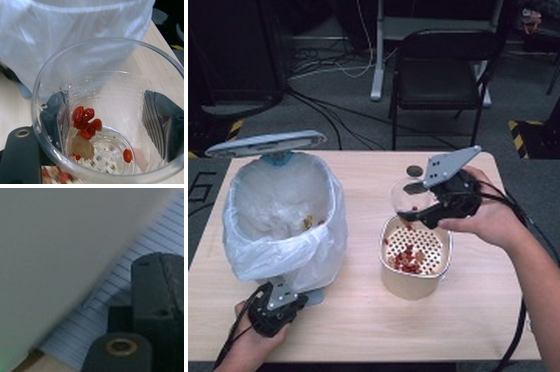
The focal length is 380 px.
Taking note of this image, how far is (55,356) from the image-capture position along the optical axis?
0.115m

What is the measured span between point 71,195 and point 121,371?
0.292 ft

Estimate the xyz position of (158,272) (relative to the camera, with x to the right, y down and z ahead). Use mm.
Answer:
(17, -2, 95)

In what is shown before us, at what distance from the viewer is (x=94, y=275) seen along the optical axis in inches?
5.24

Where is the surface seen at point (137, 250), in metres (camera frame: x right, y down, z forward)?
(0.016, -0.010, 0.130)

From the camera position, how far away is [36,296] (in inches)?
5.15

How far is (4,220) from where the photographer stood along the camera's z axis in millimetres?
139

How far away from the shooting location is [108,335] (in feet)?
0.249

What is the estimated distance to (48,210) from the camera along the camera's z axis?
5.48 inches

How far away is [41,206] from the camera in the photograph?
0.139m

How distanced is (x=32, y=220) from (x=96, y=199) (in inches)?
0.96

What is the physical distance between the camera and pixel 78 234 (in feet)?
0.452

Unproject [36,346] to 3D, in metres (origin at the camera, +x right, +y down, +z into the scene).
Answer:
(-0.017, 0.021, 0.123)

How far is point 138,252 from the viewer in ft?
0.419

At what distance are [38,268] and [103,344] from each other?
67mm
